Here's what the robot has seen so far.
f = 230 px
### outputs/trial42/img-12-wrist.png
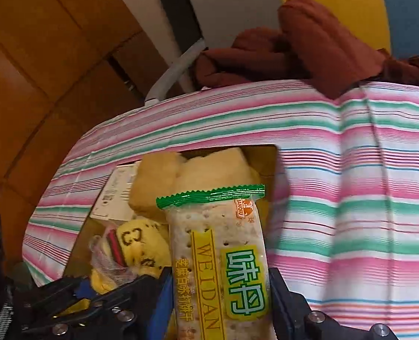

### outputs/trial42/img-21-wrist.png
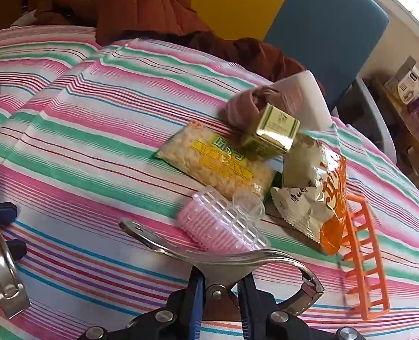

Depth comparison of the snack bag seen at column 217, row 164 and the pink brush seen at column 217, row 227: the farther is the snack bag.
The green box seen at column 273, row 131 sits 17.5 centimeters from the camera.
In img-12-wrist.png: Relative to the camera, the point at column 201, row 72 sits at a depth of 46.3 centimeters.
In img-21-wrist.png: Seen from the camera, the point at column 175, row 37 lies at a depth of 35.3 centimeters.
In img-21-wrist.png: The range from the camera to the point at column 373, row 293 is 18.3 centimeters.
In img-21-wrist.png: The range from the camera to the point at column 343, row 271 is 18.8 centimeters.
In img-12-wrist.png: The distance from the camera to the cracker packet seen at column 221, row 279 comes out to 9.9 centimeters.
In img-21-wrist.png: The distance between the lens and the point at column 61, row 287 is 11.5 centimeters.
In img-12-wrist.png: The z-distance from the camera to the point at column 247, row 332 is 8.4 centimeters.
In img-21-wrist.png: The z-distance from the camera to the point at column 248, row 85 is 32.4 centimeters.
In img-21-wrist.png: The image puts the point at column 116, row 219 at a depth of 15.7 centimeters.
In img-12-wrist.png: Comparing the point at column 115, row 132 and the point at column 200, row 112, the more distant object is the point at column 115, row 132.
